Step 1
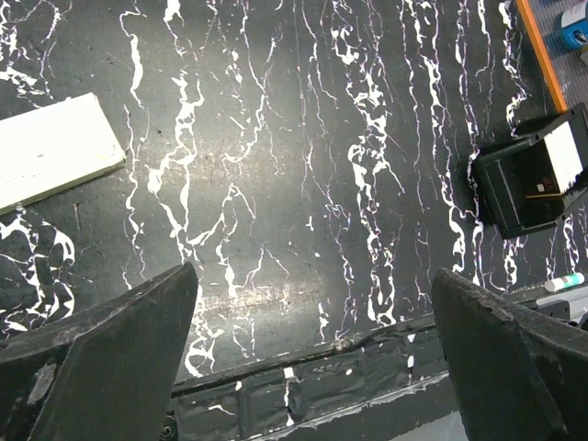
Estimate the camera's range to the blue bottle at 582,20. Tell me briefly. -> The depth is 56.6 cm.
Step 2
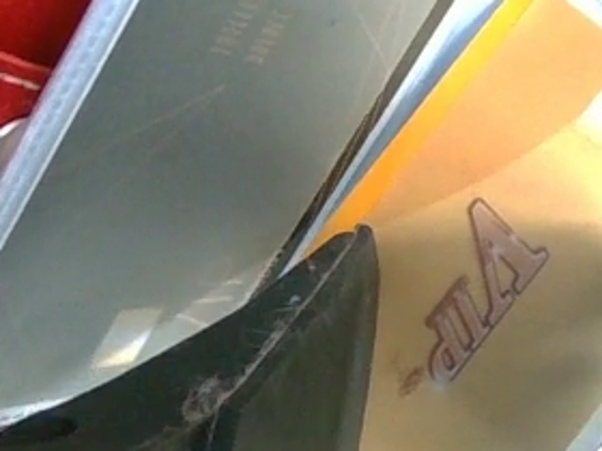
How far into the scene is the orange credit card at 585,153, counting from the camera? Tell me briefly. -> 14.4 cm, roughly.
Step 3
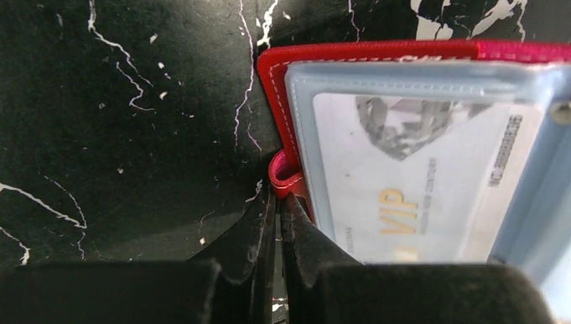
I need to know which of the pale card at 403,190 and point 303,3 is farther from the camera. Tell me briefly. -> It's the pale card at 403,190.
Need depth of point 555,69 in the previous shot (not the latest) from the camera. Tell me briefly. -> Around 14.4 cm.
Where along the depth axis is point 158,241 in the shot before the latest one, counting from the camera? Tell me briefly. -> 13.7 cm.
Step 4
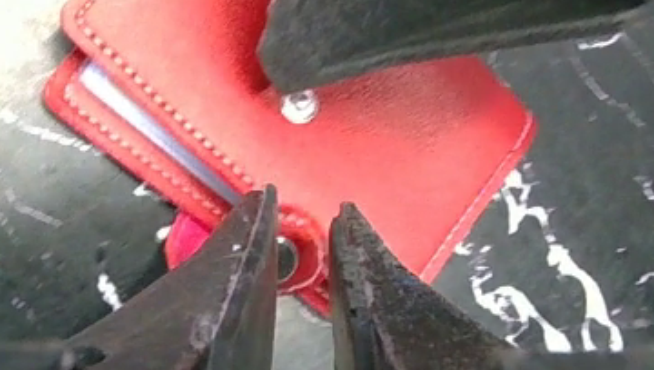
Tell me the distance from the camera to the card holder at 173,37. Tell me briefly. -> 16.7 cm from the camera.
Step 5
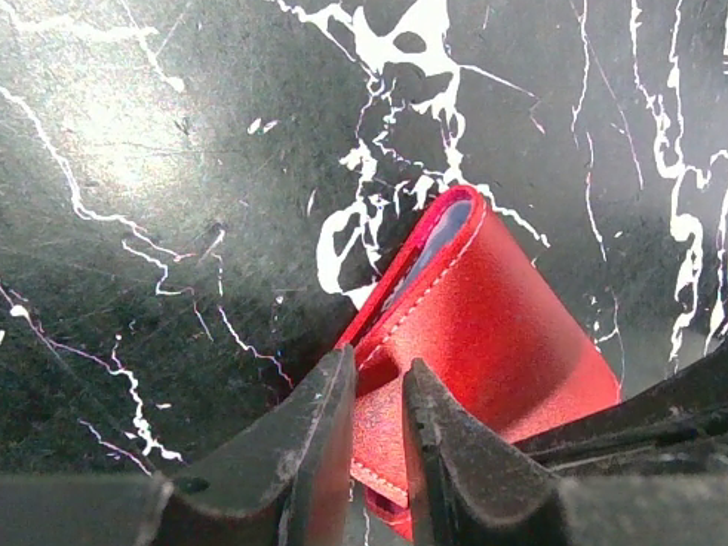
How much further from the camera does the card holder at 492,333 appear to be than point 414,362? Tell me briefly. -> I'd say 2.5 cm.
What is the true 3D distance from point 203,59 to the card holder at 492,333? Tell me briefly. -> They're about 9.6 cm apart.
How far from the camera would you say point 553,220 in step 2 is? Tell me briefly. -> Roughly 14.6 cm from the viewpoint.
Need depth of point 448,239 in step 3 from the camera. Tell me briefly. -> Roughly 13.1 cm from the viewpoint.
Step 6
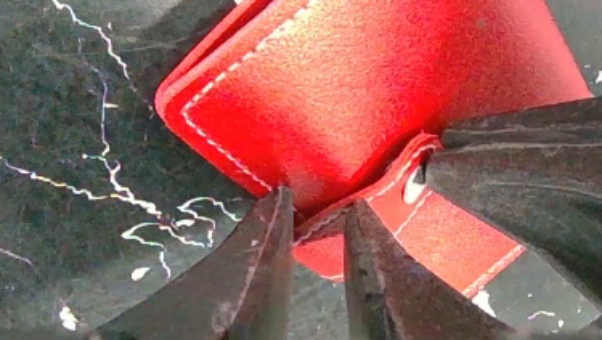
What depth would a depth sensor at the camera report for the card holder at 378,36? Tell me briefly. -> Looks like 12.8 cm.
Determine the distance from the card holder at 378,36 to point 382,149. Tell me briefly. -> Close to 2.6 cm.
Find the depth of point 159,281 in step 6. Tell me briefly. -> I'd say 16.2 cm.
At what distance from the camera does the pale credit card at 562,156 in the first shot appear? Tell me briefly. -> Roughly 52.7 cm.
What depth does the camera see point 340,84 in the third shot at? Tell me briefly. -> 10.3 cm from the camera.
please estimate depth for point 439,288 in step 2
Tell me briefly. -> 15.2 cm or so.
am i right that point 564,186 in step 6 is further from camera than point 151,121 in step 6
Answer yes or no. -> no
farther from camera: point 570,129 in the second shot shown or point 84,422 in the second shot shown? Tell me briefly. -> Point 570,129 in the second shot shown is further away.
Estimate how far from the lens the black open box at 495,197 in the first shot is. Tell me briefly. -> Approximately 50.2 cm.
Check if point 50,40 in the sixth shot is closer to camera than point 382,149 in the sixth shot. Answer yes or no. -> yes
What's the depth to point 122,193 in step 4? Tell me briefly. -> Its depth is about 18.4 cm.
